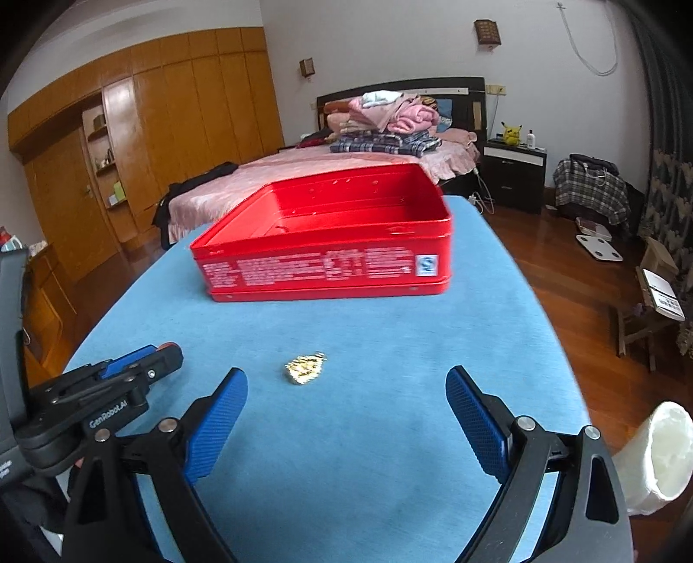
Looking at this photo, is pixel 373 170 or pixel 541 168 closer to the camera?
pixel 373 170

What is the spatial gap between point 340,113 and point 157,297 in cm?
187.3

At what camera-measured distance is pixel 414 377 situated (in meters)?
0.16

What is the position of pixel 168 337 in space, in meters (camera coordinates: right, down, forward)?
(-0.185, 0.043, 0.230)

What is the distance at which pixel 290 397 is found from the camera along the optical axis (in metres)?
0.16

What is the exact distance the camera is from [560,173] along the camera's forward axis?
51.01 inches

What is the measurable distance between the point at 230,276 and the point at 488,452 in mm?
245

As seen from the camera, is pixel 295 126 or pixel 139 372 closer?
pixel 139 372

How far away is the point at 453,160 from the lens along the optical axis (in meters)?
1.47

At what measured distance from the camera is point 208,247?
0.727ft

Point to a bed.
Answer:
(302, 173)

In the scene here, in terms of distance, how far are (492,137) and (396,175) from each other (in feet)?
6.92

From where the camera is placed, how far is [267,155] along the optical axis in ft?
10.78

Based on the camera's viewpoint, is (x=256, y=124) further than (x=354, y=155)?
Yes

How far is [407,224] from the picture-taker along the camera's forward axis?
0.19 m

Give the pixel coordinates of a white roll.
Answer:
[663,459]

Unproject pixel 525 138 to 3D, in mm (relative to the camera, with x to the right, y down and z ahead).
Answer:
(1307, -1147, 1361)

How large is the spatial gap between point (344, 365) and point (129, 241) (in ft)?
11.21

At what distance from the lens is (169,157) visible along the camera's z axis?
227.2 cm

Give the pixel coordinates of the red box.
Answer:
[328,246]
